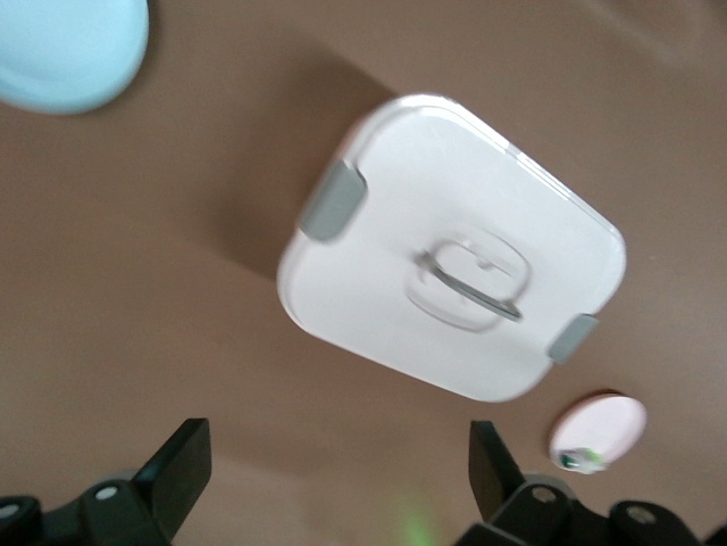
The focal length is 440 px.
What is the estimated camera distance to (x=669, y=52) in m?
0.526

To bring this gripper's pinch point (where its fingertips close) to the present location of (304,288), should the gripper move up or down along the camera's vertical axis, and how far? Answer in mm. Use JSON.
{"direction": "up", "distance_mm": 53}

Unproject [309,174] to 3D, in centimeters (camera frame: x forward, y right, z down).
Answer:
(49.6, -6.5, -11.6)

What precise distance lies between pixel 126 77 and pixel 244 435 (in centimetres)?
48.1

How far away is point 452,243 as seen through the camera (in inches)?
15.81

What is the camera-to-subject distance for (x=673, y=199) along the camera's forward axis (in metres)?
0.625

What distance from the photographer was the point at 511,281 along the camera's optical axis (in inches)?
17.17

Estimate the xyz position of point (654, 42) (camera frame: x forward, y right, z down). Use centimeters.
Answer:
(51.6, 34.0, -27.8)

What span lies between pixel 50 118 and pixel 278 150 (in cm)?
21.6

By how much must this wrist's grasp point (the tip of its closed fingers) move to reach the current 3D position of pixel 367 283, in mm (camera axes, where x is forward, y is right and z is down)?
(235, 11, -57)

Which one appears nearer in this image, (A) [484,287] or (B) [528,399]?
(A) [484,287]

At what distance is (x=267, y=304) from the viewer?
557 millimetres

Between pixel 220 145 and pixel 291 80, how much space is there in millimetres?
100

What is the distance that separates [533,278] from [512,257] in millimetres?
36

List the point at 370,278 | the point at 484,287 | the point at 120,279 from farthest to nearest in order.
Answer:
the point at 120,279
the point at 484,287
the point at 370,278

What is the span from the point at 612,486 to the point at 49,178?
111.6cm

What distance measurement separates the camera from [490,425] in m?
0.146

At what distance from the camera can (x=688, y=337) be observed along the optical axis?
30.27 inches

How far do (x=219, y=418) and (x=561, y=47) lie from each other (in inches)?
25.19

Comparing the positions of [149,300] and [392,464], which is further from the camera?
[392,464]

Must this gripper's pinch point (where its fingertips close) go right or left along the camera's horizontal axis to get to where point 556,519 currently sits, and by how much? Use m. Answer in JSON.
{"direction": "right", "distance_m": 0.052}

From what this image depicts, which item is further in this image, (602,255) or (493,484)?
(602,255)

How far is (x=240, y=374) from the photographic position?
595 mm

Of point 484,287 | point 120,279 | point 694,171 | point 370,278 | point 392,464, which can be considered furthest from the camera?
point 392,464

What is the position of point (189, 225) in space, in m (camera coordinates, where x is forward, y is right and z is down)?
(0.492, -0.199, -0.058)

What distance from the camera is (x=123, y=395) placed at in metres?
0.569

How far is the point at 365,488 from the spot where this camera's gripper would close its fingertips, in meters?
0.662
